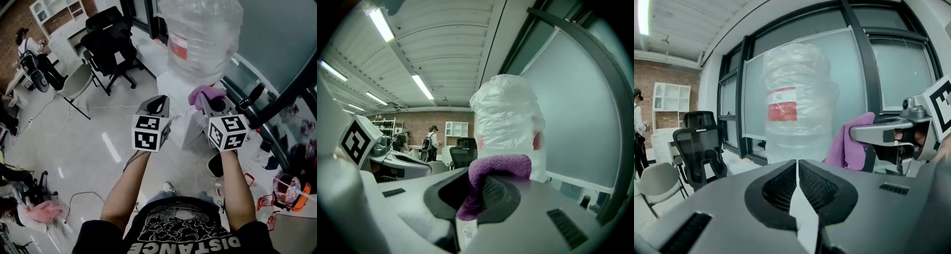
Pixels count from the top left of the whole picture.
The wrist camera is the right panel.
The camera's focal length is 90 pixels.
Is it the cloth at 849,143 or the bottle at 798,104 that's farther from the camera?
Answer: the bottle
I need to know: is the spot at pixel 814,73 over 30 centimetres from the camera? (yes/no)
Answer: no
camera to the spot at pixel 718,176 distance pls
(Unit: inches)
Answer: approx. 31.4 inches
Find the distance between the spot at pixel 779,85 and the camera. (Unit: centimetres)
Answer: approx. 25.0 centimetres
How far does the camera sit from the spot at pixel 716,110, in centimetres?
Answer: approx. 165.5 centimetres
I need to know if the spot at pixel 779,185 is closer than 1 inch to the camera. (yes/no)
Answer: no
